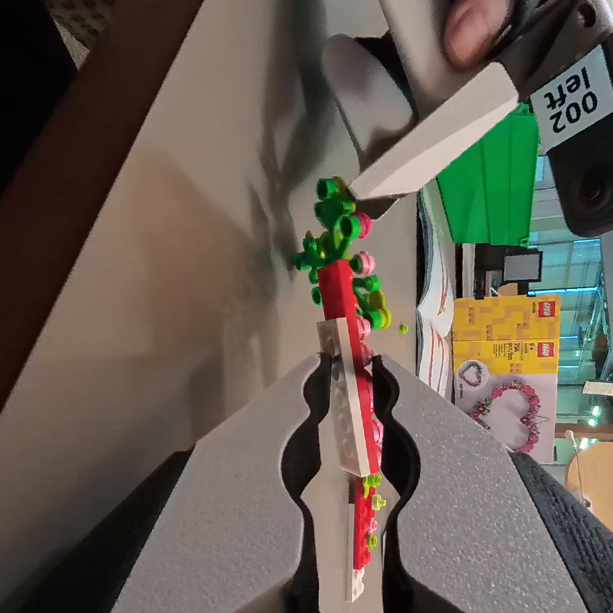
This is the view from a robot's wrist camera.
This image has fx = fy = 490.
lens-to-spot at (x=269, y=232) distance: 17.4 cm
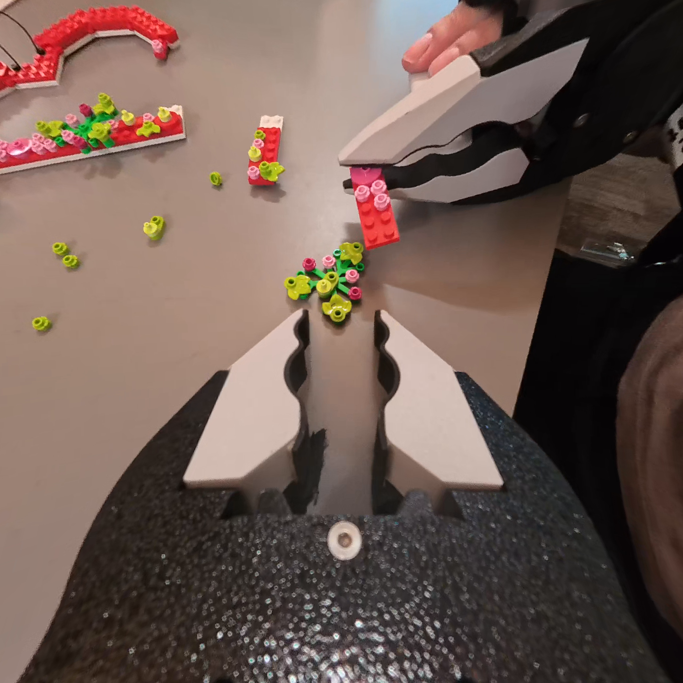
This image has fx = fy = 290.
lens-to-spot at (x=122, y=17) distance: 23.5 cm
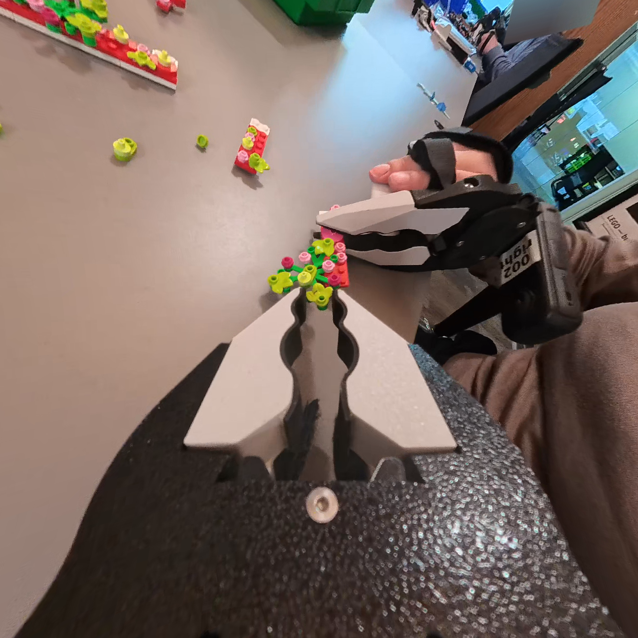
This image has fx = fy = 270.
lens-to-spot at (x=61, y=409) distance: 10.0 cm
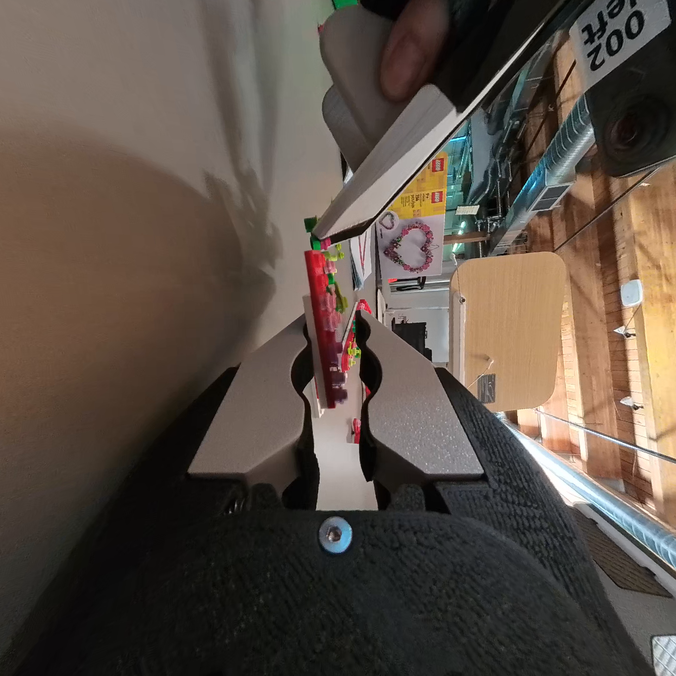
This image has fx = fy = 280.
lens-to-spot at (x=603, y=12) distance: 12.6 cm
